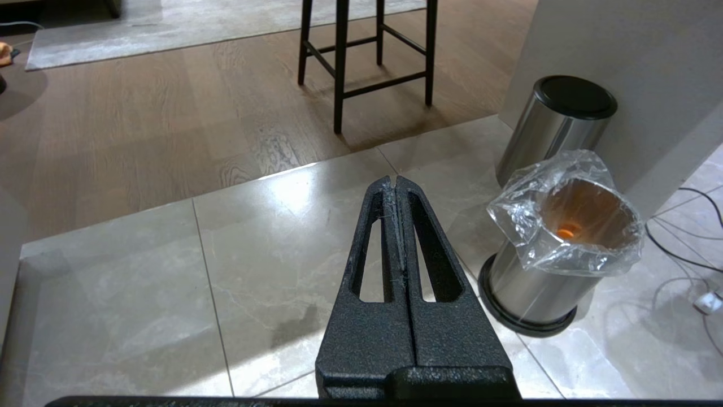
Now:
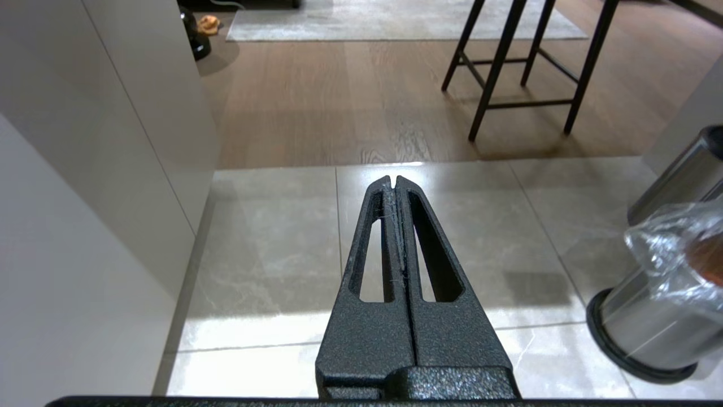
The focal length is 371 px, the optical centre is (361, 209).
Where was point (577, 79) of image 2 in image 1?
[424, 50]
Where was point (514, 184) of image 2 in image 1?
[388, 170]
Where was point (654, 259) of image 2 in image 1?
[517, 228]
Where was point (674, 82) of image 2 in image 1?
[510, 38]
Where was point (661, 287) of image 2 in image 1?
[529, 255]
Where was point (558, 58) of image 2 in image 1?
[404, 32]
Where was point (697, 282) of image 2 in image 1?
[557, 242]
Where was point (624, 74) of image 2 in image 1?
[469, 37]
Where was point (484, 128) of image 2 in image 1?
[349, 117]
